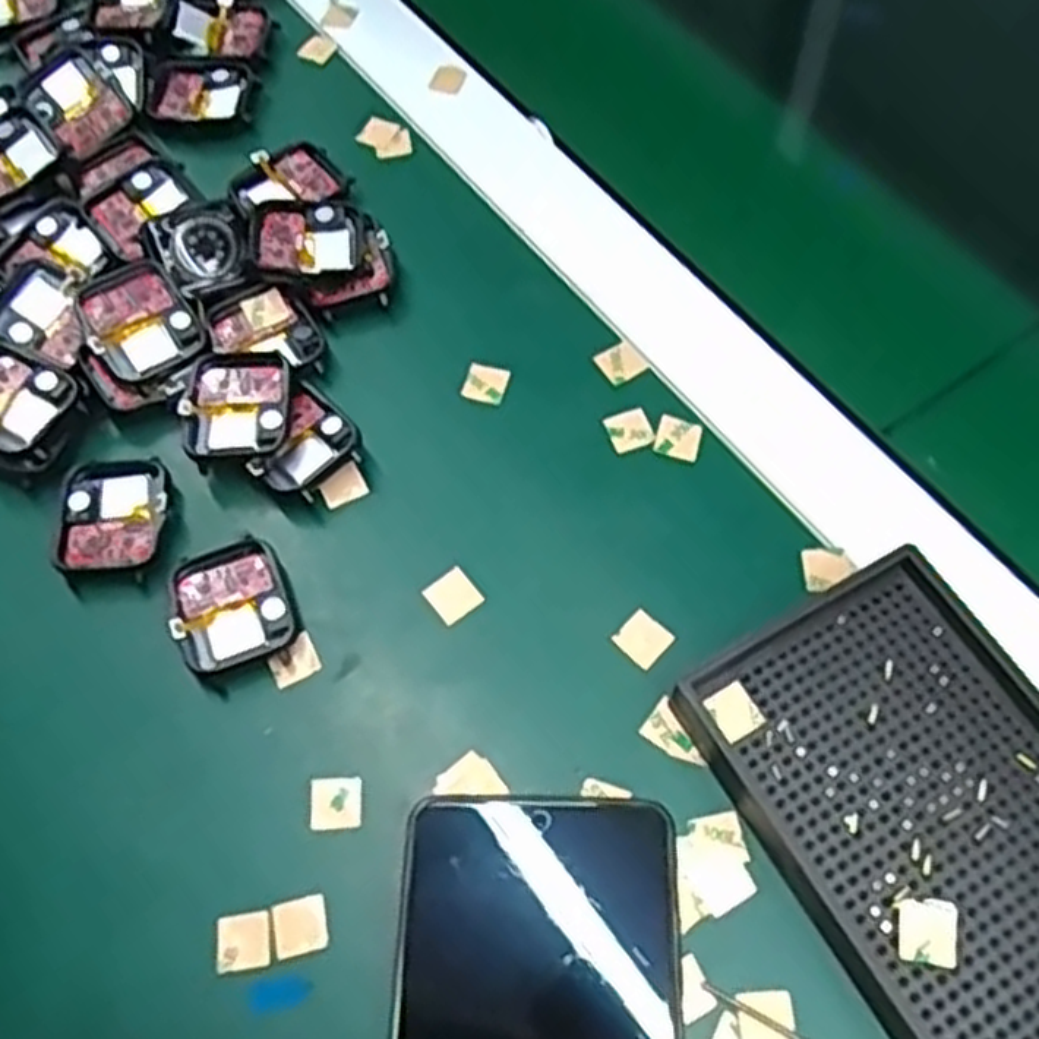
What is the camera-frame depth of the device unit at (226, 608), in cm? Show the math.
Opposite edges: (169, 631), (289, 585)
True size across the line of sight: about 4.3 cm
Apparent size = sqrt((289 - 169)^2 + (631 - 585)^2) = 129 px
Focal length: about 1040 px
Distance from the camera = focal length * true size / apparent size = 1040 * 4.3 / 129 = 34.7 cm
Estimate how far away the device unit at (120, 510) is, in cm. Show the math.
Opposite edges: (60, 517), (169, 517)
True size across the line of sight: about 3.8 cm
Apparent size = 169 - 60 = 109 px
Distance from the camera = focal length * true size / apparent size = 1040 * 3.8 / 109 = 36.3 cm
